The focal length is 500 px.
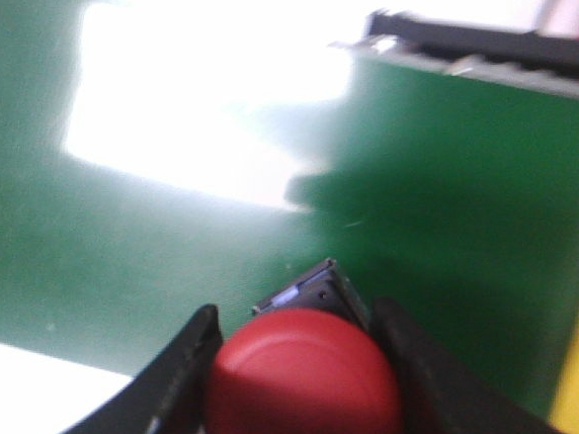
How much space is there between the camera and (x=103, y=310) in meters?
0.211

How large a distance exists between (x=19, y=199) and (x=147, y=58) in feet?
0.263

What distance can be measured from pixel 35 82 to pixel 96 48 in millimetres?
29

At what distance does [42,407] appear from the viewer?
0.290 metres

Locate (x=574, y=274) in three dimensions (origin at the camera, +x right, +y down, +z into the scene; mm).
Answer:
(110, 22, 195)

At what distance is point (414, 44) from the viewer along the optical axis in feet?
0.694

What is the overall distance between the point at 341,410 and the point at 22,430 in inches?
10.96

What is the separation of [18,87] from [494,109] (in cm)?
19.2

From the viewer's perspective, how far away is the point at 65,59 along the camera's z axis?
0.204m

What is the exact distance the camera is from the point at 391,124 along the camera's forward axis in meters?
0.196

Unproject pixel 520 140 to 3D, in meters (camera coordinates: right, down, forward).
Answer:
(0.089, -0.030, 0.192)

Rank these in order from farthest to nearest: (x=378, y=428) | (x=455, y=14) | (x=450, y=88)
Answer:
(x=455, y=14) → (x=450, y=88) → (x=378, y=428)

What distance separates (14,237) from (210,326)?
14.9 cm

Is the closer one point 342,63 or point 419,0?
point 342,63

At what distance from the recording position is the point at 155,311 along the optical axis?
210 millimetres

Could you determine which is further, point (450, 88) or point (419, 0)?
point (419, 0)

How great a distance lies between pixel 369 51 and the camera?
19.7cm

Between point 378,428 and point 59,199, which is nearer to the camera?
point 378,428

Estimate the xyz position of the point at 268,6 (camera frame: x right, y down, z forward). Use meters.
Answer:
(-0.011, -0.113, 0.266)

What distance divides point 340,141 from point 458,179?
4.8 centimetres

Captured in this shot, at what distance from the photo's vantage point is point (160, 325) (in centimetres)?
21.0

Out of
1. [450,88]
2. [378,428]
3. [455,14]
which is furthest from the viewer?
[455,14]

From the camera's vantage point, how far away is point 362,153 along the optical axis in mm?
198
